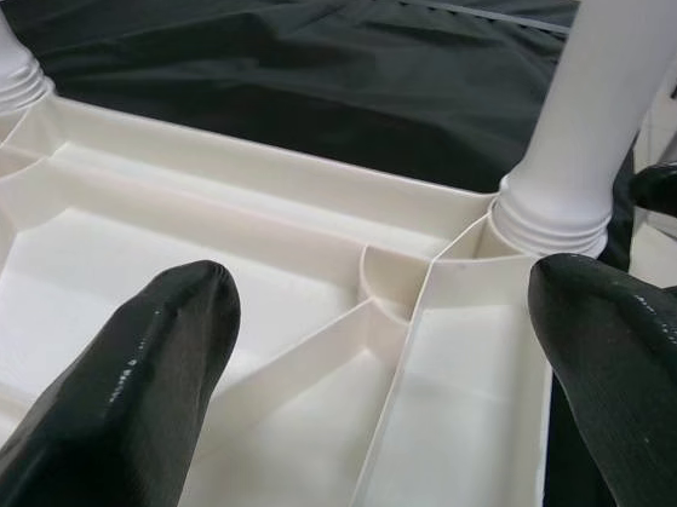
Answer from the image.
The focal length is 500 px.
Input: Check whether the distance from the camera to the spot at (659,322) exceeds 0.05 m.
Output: yes
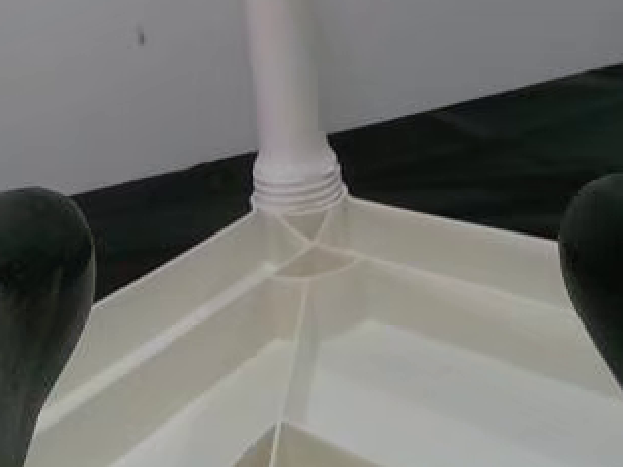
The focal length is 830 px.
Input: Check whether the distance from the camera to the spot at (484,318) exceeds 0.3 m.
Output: yes
